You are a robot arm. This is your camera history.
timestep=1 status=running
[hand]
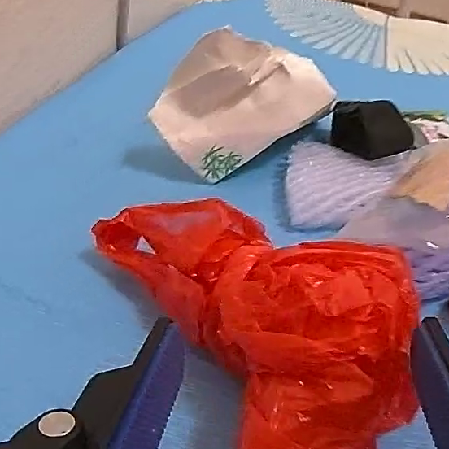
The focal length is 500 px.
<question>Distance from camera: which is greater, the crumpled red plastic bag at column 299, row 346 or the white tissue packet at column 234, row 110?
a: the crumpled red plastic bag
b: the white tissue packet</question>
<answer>b: the white tissue packet</answer>
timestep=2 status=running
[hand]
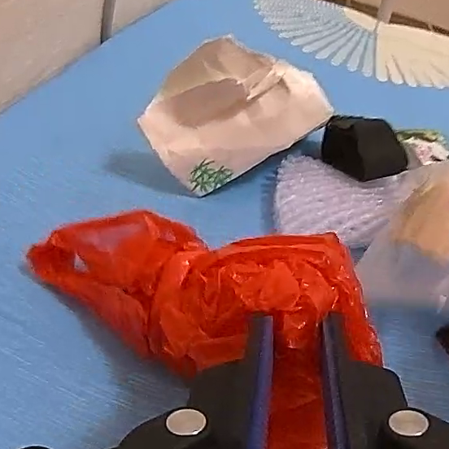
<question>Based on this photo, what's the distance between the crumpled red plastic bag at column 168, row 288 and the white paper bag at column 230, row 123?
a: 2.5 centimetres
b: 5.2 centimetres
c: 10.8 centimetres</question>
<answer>c: 10.8 centimetres</answer>
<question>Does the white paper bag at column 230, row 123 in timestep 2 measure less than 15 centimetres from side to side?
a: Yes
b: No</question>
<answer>a: Yes</answer>
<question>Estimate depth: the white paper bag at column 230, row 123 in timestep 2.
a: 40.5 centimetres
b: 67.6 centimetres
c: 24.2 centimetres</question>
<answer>c: 24.2 centimetres</answer>
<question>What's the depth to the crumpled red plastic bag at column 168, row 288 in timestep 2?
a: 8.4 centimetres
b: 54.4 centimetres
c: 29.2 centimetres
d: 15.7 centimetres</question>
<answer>d: 15.7 centimetres</answer>
